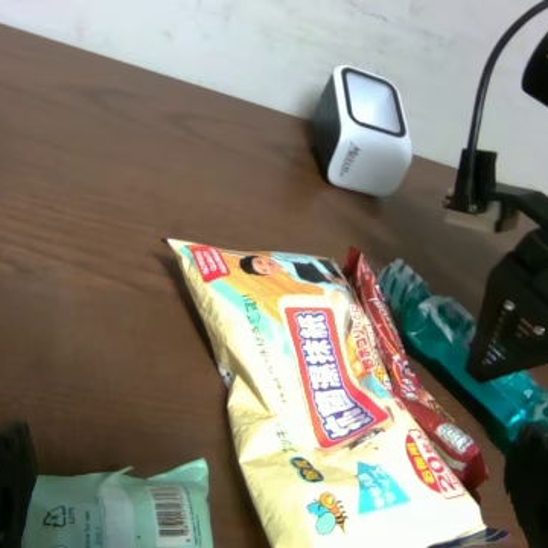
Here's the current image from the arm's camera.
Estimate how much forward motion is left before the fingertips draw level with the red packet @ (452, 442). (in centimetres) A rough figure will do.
14 cm.

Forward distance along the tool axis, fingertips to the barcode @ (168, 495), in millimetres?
75 mm.

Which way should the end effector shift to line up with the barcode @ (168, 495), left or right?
Left.

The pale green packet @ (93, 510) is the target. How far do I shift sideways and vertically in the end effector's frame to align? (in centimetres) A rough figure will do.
7 cm left / 9 cm down.

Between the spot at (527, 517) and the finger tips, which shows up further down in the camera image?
The spot at (527, 517).

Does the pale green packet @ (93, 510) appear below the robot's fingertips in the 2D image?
Yes.

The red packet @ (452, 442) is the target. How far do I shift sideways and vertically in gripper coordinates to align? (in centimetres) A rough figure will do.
10 cm right / 14 cm down.

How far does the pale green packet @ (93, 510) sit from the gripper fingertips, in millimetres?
129 mm.

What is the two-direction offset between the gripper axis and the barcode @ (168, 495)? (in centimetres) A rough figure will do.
4 cm left / 10 cm down.

